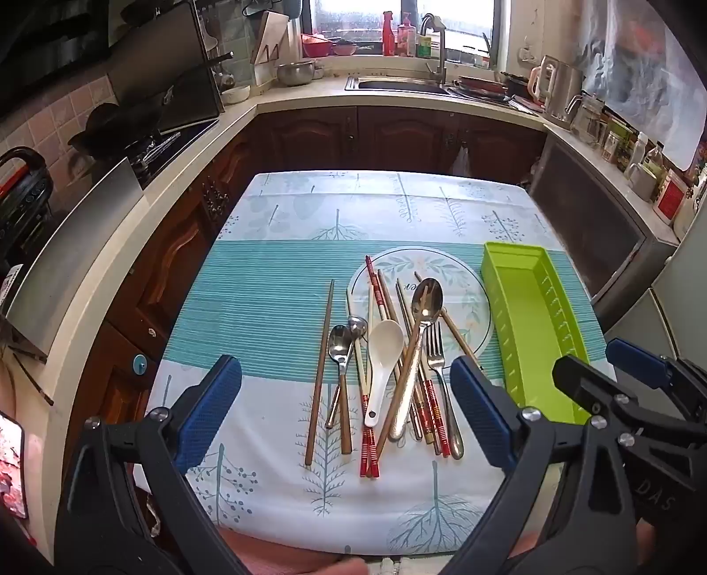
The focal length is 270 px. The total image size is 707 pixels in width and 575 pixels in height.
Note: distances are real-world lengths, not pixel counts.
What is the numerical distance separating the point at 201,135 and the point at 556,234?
3.868 ft

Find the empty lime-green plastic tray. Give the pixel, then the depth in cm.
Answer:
(530,319), 32.0 cm

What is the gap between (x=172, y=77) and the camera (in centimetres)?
55.3

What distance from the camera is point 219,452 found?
229 mm

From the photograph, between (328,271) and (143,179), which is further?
(143,179)

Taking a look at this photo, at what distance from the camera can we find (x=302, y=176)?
0.580 metres

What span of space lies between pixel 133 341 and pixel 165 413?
0.422 metres

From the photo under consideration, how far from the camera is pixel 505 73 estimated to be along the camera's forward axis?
918mm

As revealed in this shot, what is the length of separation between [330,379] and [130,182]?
1.572 ft

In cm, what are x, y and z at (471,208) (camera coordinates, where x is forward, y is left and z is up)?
(49.2, -25.1, 14.0)

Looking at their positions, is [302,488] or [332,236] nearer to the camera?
[302,488]

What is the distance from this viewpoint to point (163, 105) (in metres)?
0.477

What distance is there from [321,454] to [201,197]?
581mm

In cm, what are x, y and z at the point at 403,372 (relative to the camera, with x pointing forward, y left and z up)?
(28.1, -6.3, -10.4)

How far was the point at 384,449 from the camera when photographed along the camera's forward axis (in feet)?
0.776

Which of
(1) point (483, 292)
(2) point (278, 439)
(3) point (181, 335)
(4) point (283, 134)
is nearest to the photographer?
(2) point (278, 439)

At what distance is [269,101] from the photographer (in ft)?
2.508

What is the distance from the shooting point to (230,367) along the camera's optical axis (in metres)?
0.098
